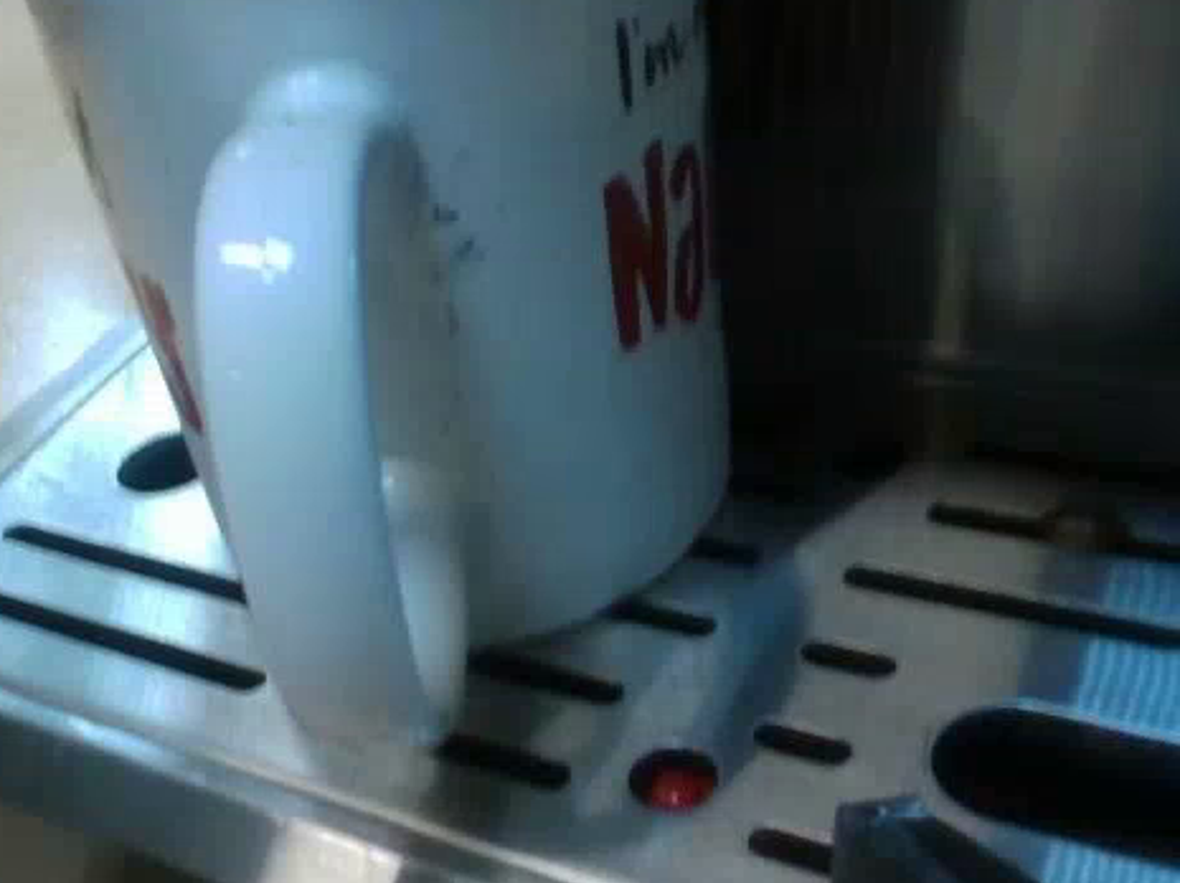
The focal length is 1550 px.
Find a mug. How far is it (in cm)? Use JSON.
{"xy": [404, 199], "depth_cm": 16.6}
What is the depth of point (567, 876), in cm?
18.5
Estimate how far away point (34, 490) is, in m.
0.271
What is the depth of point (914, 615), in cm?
20.5
